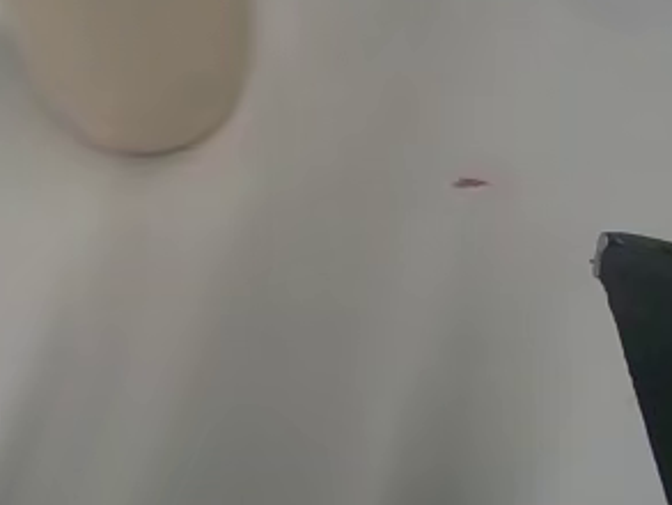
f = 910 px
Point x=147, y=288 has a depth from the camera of 19.9 cm.
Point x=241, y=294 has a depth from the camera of 19.8 cm.
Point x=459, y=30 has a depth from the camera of 23.0 cm.
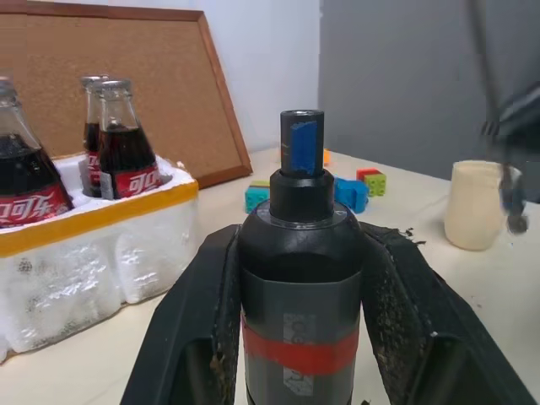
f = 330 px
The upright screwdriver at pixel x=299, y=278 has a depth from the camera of 7.7 cm.
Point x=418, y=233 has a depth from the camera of 48.0 cm.
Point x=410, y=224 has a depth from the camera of 50.3 cm.
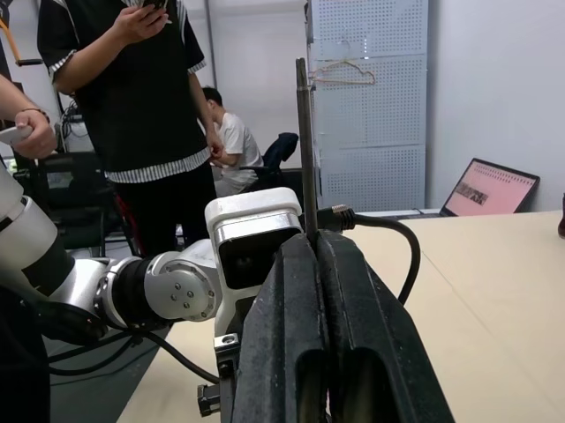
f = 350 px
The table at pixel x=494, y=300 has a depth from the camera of 46.8 cm.
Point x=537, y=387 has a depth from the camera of 32.5 cm.
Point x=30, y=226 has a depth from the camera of 27.6 cm.
